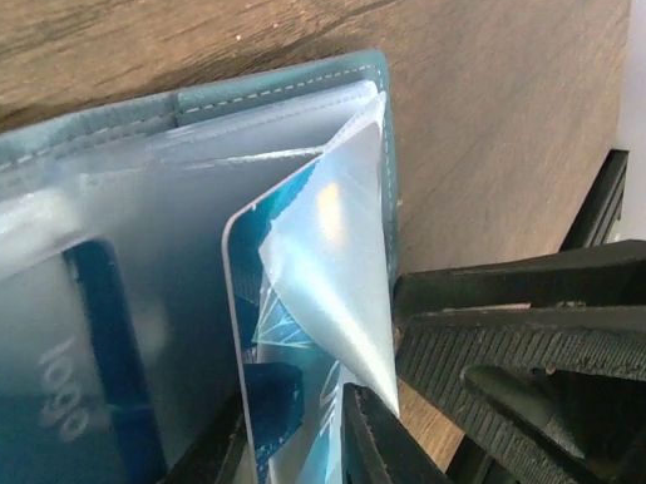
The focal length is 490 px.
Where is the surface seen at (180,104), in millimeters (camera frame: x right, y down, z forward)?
(-23, -22, 77)

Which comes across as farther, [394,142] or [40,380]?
[394,142]

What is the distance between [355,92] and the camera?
106 mm

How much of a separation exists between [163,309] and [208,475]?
0.028 meters

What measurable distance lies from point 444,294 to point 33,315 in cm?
10.6

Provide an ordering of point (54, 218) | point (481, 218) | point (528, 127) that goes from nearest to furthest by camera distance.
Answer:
point (54, 218) < point (481, 218) < point (528, 127)

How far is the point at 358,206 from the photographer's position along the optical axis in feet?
0.341

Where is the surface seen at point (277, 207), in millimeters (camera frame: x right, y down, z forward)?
(-8, -6, 85)

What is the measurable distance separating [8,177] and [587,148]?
358 mm

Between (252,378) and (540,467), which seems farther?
(540,467)

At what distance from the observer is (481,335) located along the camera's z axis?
0.353 ft

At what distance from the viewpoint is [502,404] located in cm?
11.4

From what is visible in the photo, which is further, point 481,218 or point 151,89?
point 481,218

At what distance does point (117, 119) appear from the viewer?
6.9cm

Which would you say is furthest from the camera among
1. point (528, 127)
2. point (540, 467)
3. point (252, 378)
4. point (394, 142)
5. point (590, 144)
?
point (590, 144)

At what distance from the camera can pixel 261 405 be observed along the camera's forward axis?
87 mm

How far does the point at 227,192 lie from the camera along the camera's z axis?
8.3 centimetres

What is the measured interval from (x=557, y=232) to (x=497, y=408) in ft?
0.757

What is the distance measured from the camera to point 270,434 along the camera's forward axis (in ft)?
0.295

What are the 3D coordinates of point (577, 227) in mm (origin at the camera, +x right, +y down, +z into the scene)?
(203, -12, 399)

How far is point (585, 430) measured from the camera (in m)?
0.135

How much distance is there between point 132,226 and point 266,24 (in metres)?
0.045

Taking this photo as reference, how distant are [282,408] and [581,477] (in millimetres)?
70
